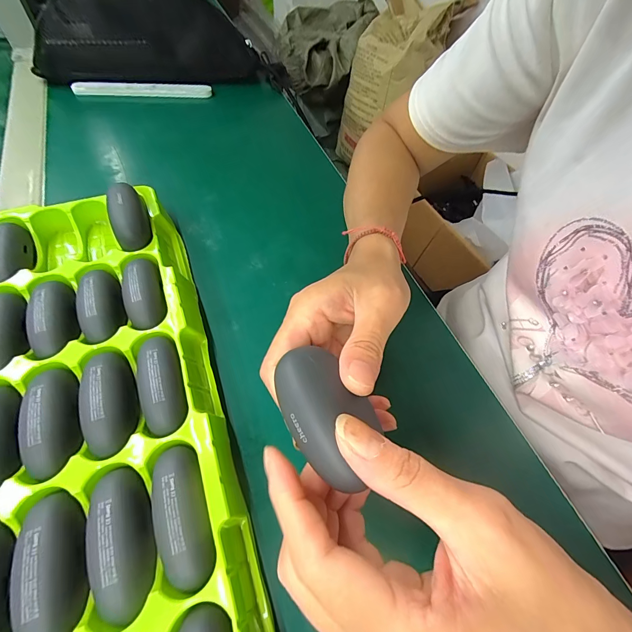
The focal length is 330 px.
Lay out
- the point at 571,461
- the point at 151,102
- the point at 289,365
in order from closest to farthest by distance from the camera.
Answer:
the point at 289,365 < the point at 571,461 < the point at 151,102

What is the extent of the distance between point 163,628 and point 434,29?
1288 millimetres

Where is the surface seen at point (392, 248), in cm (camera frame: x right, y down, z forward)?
(5.4, -4.8, 23.5)

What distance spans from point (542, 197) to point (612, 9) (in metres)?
0.096

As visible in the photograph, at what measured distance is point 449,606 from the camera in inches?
4.01

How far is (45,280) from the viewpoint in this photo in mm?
244

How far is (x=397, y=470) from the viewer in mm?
124

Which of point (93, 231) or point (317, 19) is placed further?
point (317, 19)

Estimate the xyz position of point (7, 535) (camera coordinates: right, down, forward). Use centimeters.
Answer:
(-15.4, 10.9, 16.5)

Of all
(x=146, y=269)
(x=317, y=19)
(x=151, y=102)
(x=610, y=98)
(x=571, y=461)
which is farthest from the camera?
(x=317, y=19)

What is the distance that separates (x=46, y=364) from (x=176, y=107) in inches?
15.56

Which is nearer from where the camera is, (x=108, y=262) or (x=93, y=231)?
(x=108, y=262)

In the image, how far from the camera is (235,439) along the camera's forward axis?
8.56 inches

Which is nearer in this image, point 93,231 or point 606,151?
point 606,151

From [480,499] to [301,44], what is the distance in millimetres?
1552

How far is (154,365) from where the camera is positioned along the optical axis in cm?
20.2

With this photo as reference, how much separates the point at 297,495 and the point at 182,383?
110 millimetres

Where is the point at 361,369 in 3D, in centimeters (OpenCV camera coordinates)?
(2.1, 2.5, 15.4)

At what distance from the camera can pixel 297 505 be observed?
0.124 m

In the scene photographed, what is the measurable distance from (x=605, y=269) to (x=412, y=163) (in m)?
0.191

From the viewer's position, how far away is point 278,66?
0.495 metres

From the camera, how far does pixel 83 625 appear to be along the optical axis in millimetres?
145

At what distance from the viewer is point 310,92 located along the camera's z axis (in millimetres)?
1303
